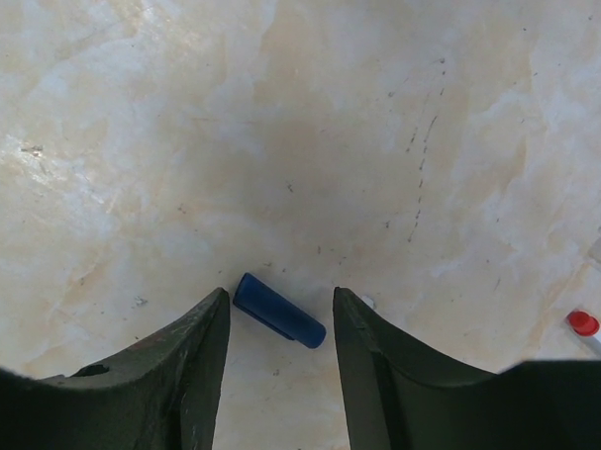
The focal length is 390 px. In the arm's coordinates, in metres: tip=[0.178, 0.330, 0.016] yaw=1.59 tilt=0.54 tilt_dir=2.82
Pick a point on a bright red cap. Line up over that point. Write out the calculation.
Bright red cap: at (583, 323)
Going straight down, the gripper lands at: (281, 290)
Error right in the picture ≈ 0.143 m
Error up in the picture ≈ -0.028 m
Picture right, in the arm's axes = (cos(yaw), sin(yaw)) = (cos(1.59), sin(1.59)) = (-0.019, 1.000)
Picture up, in the arm's axes = (-sin(yaw), cos(yaw)) = (-1.000, -0.019)
Move = error right · picture right + error up · picture up = 0.143 · (-0.019, 1.000) + (-0.028) · (-1.000, -0.019) = (0.025, 0.144) m
Goal = tip + move = (0.178, 0.330) + (0.025, 0.144) = (0.203, 0.474) m
Distance to move = √(0.025² + 0.144²) = 0.146 m
Lined up to begin with (within 0.02 m)? 0.146 ≥ 0.02, so no
